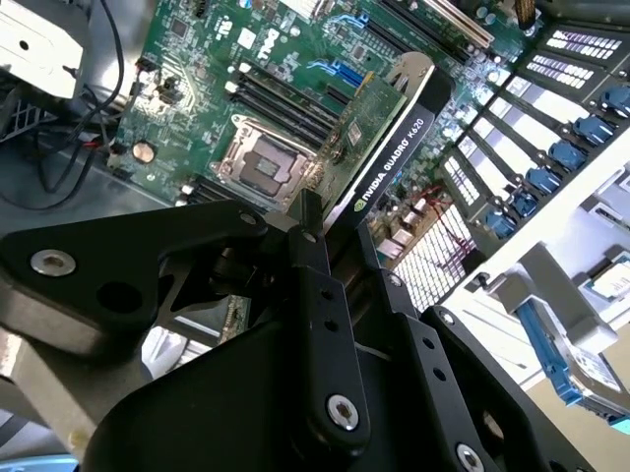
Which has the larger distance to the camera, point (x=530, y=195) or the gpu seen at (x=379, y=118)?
Point (x=530, y=195).
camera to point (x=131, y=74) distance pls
Approximately 34.9 cm.
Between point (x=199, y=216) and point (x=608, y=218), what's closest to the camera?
Point (x=199, y=216).
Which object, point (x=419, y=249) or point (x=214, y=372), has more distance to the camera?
Point (x=419, y=249).
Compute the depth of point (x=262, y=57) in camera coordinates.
Approximately 33.6 cm.
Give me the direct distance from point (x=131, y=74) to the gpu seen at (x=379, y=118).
Approximately 30.7 cm.
